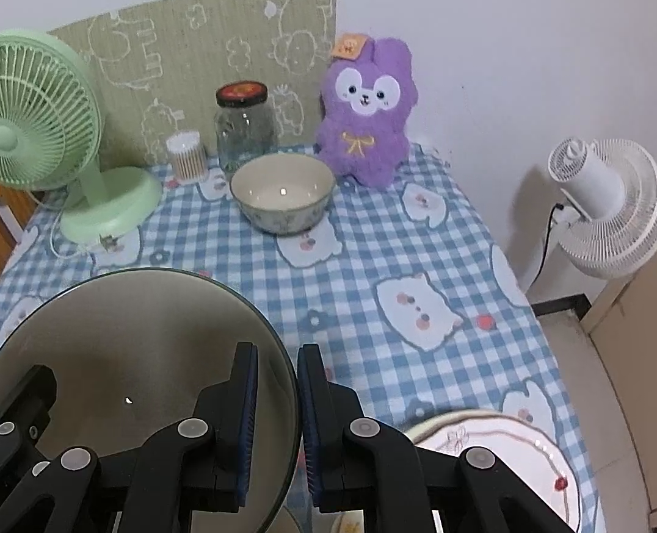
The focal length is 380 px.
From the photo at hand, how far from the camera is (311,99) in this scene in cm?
55.1

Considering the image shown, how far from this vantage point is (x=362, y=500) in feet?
0.218

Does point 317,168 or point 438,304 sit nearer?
point 438,304

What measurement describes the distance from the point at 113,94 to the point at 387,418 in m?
0.574

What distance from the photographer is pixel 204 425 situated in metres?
0.073

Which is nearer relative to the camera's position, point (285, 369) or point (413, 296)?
point (285, 369)

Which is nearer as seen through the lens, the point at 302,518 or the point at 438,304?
the point at 302,518

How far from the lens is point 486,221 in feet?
2.713

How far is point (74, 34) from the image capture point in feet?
1.231

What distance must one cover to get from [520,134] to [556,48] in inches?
7.85

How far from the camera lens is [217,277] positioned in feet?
1.371

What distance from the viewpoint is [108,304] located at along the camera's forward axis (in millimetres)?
133

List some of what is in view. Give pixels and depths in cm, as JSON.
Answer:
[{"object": "small bowl", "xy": [282, 193], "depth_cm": 47.6}, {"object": "table", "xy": [369, 269], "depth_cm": 43.4}]

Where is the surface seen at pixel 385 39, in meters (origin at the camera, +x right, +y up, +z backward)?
(0.092, 0.320, -0.462)

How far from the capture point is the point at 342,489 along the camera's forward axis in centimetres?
6.5

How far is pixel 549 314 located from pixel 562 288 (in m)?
0.151

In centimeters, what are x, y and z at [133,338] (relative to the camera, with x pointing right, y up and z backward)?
(-7.9, -3.0, -13.7)

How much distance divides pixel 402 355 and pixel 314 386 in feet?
0.929
